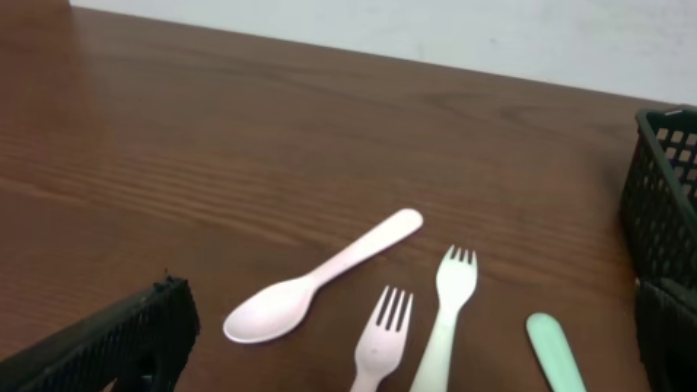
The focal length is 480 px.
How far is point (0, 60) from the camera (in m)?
0.500
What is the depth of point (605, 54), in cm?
58.3
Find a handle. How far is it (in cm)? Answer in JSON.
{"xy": [404, 222], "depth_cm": 35.5}
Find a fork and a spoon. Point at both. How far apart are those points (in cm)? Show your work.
Fork: at (379, 350), depth: about 26.6 cm
Spoon: at (269, 314), depth: about 27.4 cm
Difference in the image plane: about 6.7 cm
Depth difference = 27.4 - 26.6 = 0.8 cm
Straight-line distance = sqrt(difference in the image plane^2 + depth difference^2) = sqrt(6.7^2 + 0.8^2) = 6.7 cm
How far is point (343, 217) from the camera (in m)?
0.357
